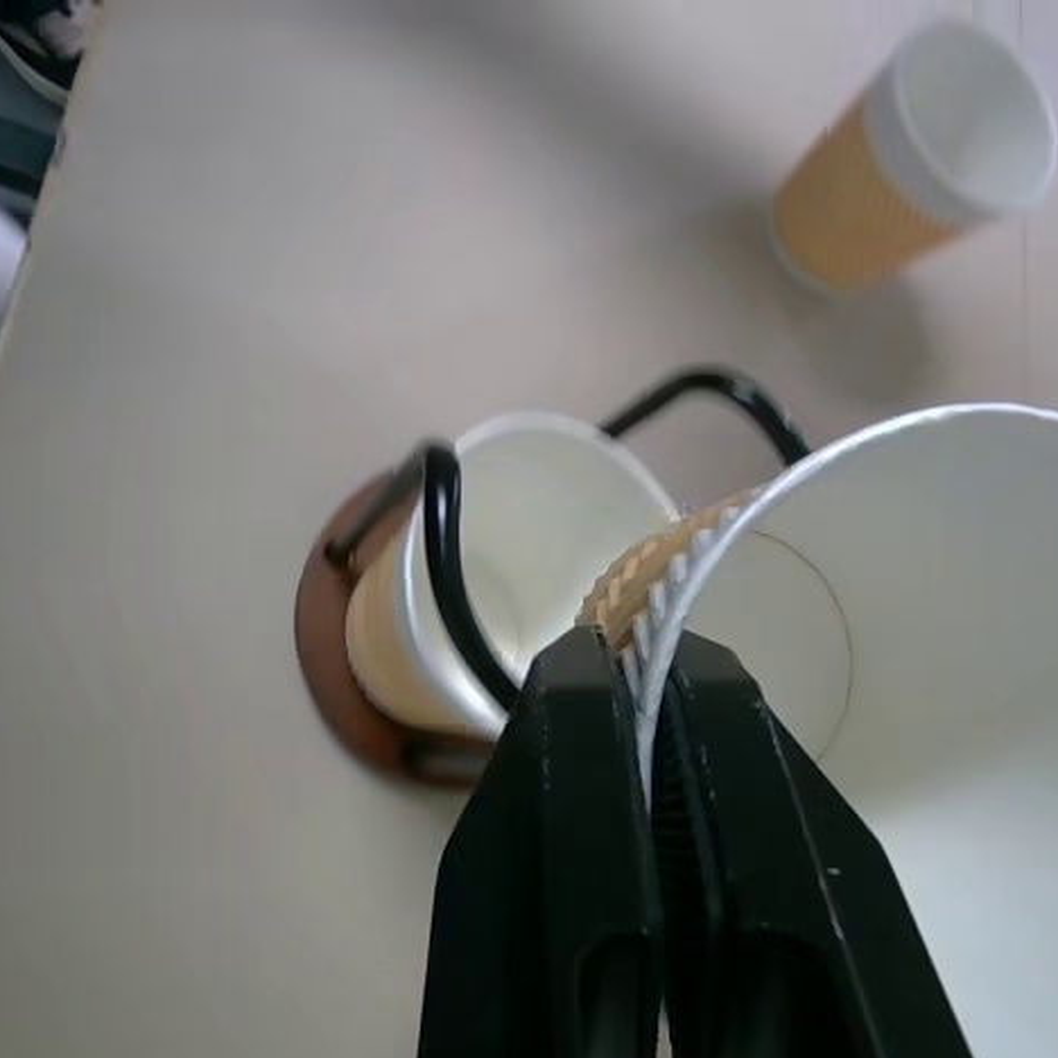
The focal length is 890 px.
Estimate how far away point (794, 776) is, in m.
0.068
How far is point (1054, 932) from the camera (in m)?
0.104
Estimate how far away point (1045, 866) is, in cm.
10.9
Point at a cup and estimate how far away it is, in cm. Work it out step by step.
Pixel: (941, 148)
Endpoints: (847, 113), (975, 225)
Size in the image = √((975 - 847)² + (225 - 113)²) = 170 px
Actual size ≈ 5.9 cm
Distance from the camera = focal length · actual size / size in the image = 890 · 5.9 / 170 = 30.9 cm
